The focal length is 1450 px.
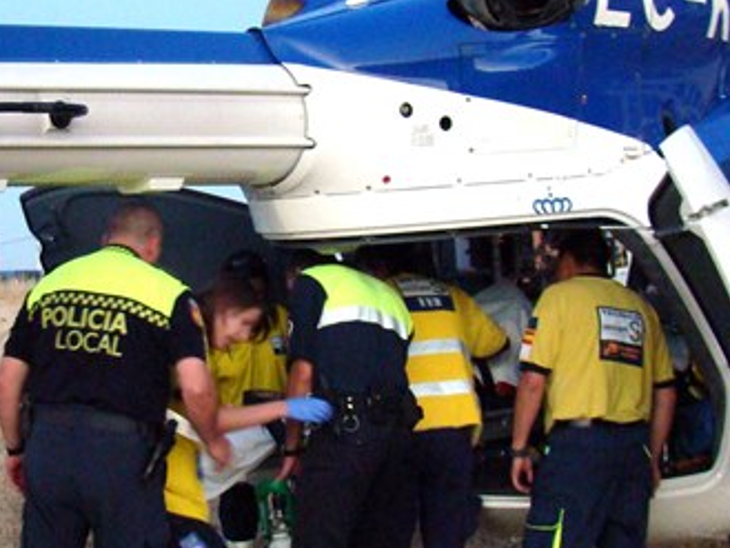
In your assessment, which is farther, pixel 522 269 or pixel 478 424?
pixel 522 269

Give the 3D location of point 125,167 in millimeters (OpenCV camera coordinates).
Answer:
(-817, -363, 4896)

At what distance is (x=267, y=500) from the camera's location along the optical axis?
5.86 metres

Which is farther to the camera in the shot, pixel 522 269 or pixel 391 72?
pixel 522 269

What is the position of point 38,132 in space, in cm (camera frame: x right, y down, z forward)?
(-106, -46, 467)

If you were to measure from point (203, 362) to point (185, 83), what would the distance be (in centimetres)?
98

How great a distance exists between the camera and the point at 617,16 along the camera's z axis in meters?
5.50

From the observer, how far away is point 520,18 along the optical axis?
544cm

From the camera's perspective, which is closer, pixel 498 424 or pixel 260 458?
pixel 260 458

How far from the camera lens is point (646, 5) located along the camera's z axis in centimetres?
558

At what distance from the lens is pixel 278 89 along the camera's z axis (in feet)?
16.9

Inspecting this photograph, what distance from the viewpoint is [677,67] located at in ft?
18.7

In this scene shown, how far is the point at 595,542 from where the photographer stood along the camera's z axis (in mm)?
5500

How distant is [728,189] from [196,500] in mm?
2170

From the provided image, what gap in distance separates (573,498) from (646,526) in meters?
0.50

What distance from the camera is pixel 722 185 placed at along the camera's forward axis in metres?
5.14

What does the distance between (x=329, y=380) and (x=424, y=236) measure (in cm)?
63

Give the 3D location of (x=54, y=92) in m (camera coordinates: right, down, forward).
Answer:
(-1.02, -0.60, 4.70)

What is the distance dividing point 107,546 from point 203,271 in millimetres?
2062

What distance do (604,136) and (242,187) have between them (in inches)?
53.2

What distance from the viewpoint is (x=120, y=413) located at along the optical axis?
4.62m
